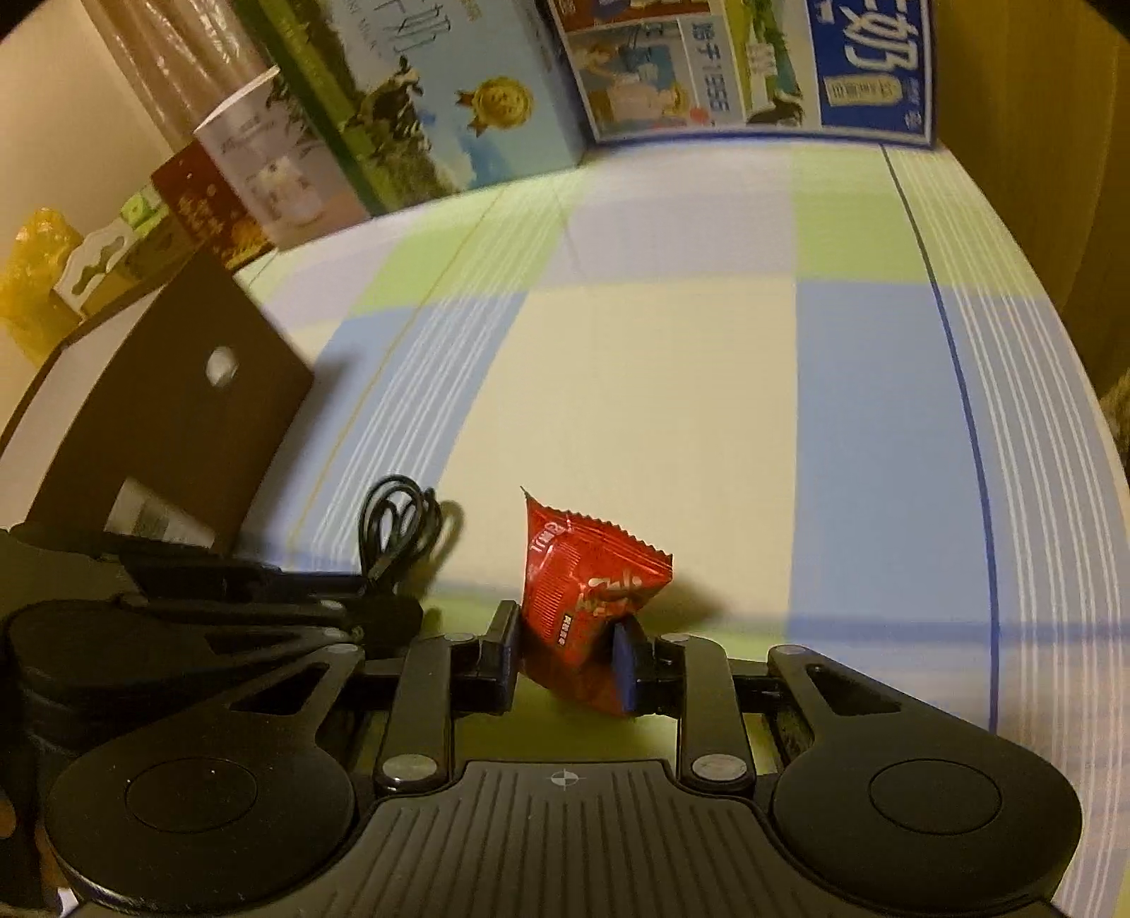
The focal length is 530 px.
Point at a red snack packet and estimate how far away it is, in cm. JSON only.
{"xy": [590, 575], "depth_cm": 12.3}
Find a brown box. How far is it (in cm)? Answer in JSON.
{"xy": [150, 425], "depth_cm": 19.8}
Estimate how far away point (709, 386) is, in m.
0.214
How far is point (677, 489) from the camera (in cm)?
19.4
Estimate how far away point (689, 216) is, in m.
0.285
